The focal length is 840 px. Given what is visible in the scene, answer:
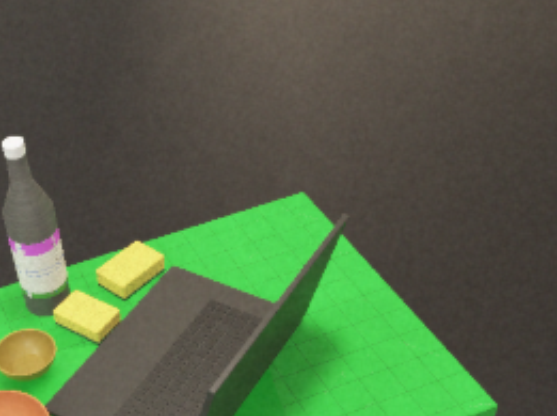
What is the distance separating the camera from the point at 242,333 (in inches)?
48.97

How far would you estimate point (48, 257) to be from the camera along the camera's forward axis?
121.5cm

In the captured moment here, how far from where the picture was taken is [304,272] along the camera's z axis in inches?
41.37

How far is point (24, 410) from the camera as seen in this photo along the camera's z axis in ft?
3.60

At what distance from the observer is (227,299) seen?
1302 mm

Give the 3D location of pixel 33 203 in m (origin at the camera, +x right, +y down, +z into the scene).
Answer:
(-0.345, -0.010, 1.164)

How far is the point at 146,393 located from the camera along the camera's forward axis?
3.762ft

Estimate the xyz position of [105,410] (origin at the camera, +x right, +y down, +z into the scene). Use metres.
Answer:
(-0.235, 0.279, 1.119)

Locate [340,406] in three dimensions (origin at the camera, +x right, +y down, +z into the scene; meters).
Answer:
(0.087, 0.273, 1.162)

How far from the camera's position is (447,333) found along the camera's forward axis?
8.150ft

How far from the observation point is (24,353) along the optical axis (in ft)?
3.96

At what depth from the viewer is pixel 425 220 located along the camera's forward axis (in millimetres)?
2887
